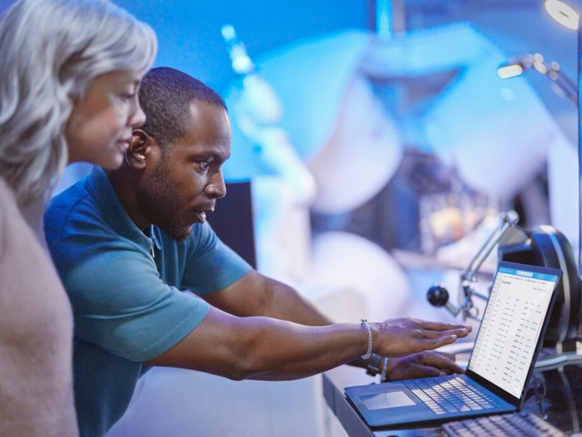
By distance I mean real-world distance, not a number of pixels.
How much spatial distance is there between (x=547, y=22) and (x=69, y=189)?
2523mm

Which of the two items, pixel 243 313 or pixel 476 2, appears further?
pixel 476 2

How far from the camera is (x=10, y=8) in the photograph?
746 mm

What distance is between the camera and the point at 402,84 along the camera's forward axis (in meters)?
4.93

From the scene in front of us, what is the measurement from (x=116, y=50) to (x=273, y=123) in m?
3.24

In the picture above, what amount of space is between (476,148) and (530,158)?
0.46 m

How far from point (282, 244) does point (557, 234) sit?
2.78m

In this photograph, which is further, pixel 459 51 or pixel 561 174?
pixel 459 51

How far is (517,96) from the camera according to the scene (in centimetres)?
381

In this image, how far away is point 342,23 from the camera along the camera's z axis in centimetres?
456

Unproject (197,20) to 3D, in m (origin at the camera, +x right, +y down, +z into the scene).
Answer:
(-0.53, -1.12, 3.15)

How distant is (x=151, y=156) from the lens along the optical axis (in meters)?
1.01

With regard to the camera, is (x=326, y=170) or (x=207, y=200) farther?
(x=326, y=170)

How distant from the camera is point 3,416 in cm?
71

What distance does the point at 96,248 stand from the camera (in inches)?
34.7

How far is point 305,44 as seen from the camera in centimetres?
428

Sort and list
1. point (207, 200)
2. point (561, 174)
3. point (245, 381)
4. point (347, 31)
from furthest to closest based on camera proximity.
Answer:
point (347, 31)
point (561, 174)
point (245, 381)
point (207, 200)

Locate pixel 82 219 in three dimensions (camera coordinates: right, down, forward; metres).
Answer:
(-0.34, 0.00, 0.91)

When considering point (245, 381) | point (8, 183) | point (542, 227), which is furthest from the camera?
point (245, 381)

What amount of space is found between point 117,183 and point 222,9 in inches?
110

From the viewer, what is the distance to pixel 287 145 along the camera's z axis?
4.11 metres

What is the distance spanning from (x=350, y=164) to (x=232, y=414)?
3130mm

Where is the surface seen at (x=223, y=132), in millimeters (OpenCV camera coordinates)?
(-126, -161, 1035)
